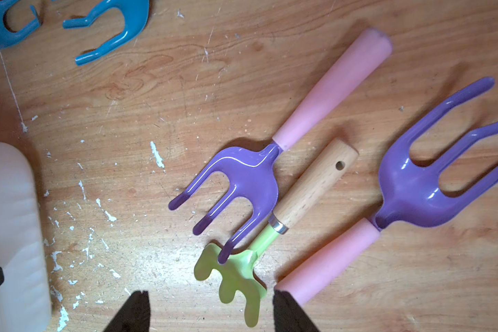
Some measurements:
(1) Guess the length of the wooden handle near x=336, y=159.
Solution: Best guess, 8cm.
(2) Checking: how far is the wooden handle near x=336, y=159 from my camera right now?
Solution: Maybe 18cm.
